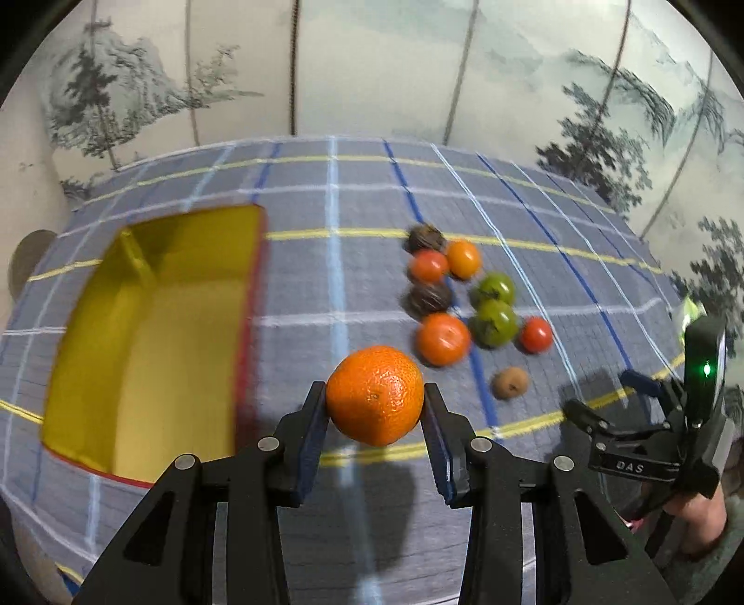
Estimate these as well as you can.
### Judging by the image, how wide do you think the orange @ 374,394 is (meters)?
around 0.04 m

